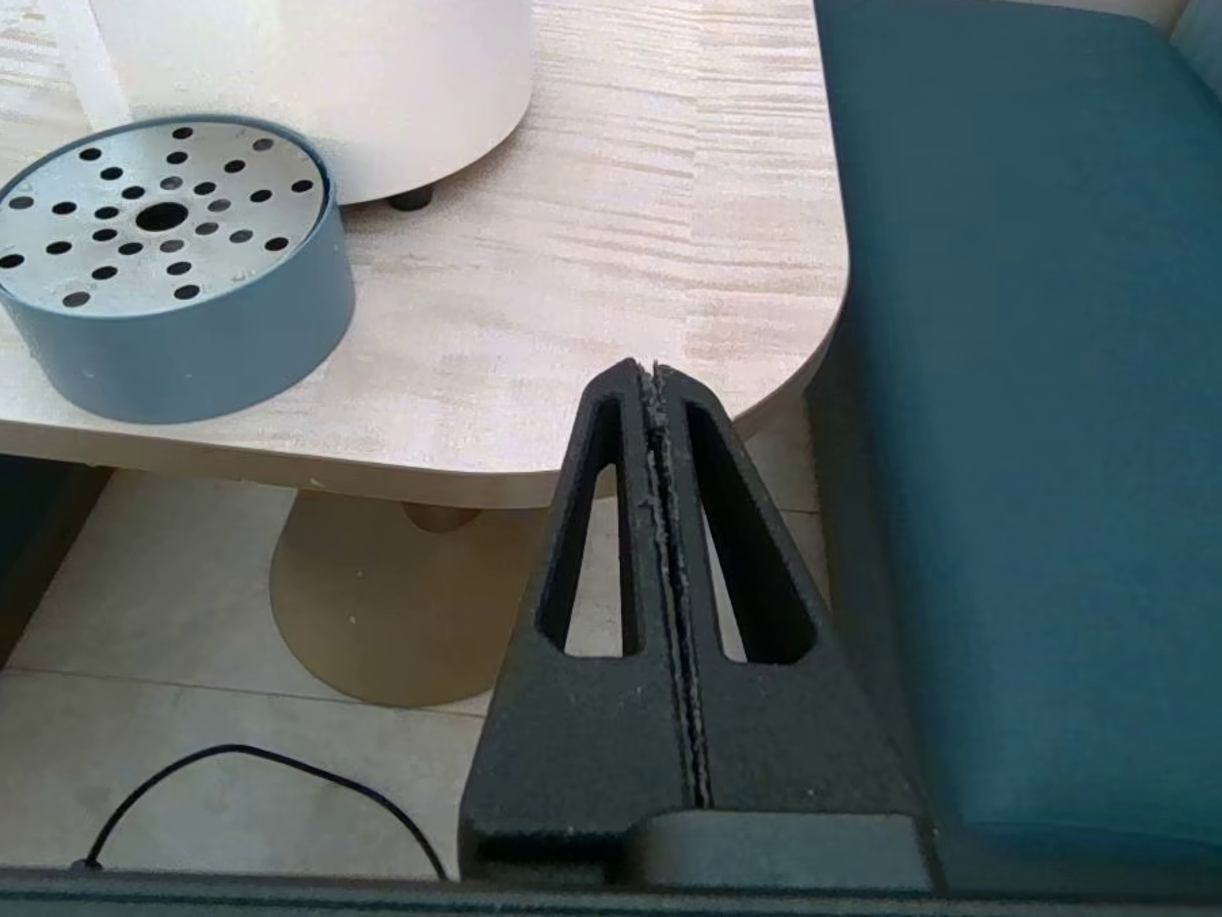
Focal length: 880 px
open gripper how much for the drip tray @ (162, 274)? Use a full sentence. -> From the image, the width of the drip tray @ (162, 274) is estimated at 11.0 centimetres.
